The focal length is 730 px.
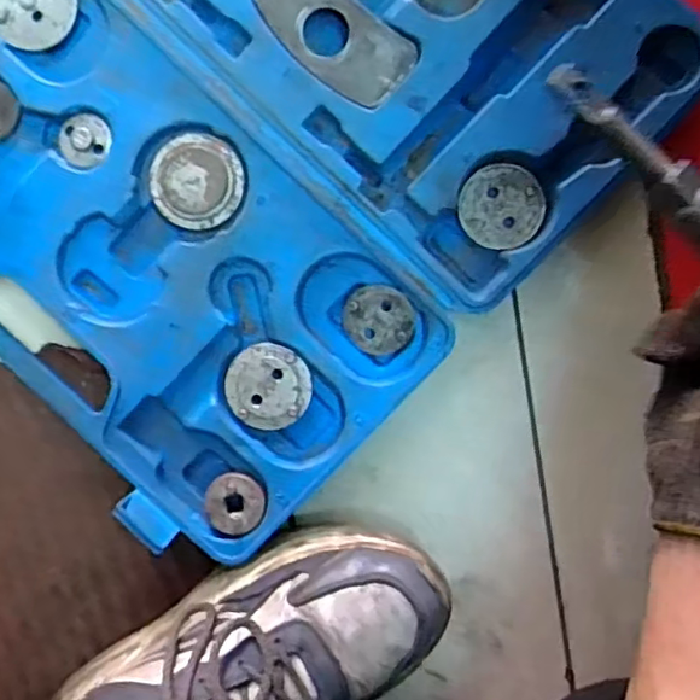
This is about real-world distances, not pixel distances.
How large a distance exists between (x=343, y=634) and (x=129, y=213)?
0.262 m

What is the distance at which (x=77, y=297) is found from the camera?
42.4 cm

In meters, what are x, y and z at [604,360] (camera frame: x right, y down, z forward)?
(0.150, 0.006, 0.431)

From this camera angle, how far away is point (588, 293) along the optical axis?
0.440 m

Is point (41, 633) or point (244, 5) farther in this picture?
point (41, 633)

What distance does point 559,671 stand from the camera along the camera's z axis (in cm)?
45.2

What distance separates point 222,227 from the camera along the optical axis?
16.27 inches

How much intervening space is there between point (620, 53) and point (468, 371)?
18.8 cm

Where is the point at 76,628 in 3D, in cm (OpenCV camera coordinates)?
(-17.6, 17.9, 46.9)

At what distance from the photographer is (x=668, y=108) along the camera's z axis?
14.99 inches

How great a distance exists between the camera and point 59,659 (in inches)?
18.59

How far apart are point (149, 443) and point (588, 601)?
28.1 cm

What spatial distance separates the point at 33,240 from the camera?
417 mm

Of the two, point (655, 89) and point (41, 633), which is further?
point (41, 633)

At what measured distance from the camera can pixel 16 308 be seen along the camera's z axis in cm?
44.4

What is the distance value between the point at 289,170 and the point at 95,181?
0.111m

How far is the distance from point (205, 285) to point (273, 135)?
92 mm

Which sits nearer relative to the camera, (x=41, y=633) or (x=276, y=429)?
(x=276, y=429)

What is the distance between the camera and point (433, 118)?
0.405 meters

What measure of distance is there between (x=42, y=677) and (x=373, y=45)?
440mm

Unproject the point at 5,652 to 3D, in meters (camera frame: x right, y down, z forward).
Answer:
(-0.225, 0.197, 0.476)
